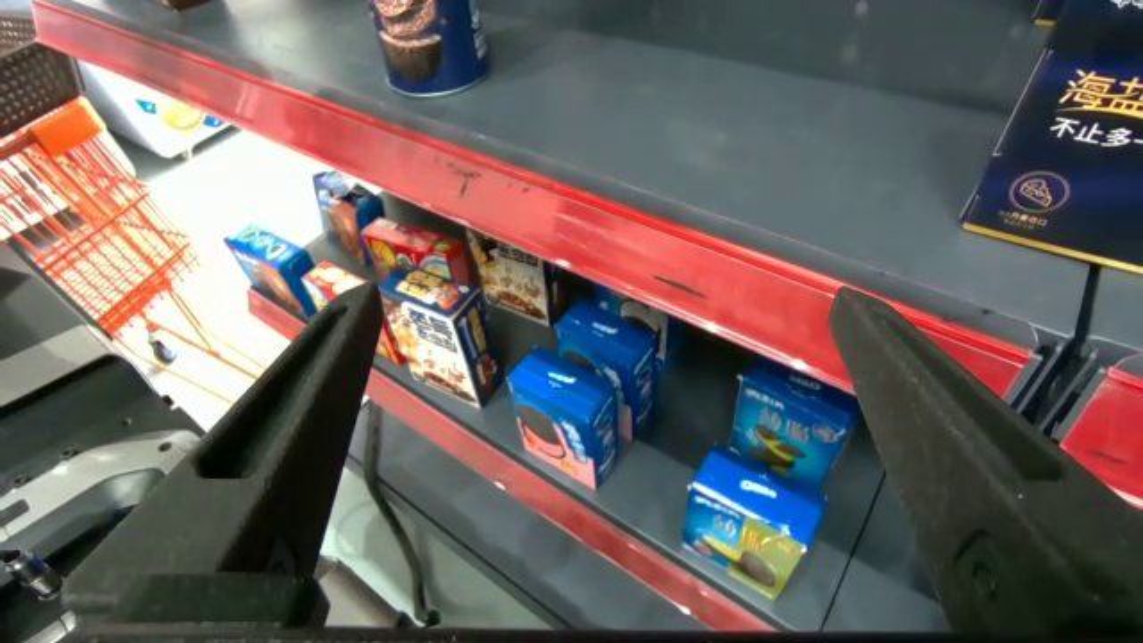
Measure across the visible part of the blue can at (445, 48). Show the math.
Real size ≈ 6.3 cm
Edges: (381, 48), (486, 48)
Apparent size = 486 - 381 = 105 px
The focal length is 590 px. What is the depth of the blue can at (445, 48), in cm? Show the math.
Distance from the camera = focal length × real size / apparent size = 590 × 6.3 / 105 = 35.4 cm
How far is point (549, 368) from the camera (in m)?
0.55
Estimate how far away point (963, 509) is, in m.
0.08
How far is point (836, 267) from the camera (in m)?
0.23
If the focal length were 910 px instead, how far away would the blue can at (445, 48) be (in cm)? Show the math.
Distance from the camera = focal length × real size / apparent size = 910 × 6.3 / 105 = 54.6 cm
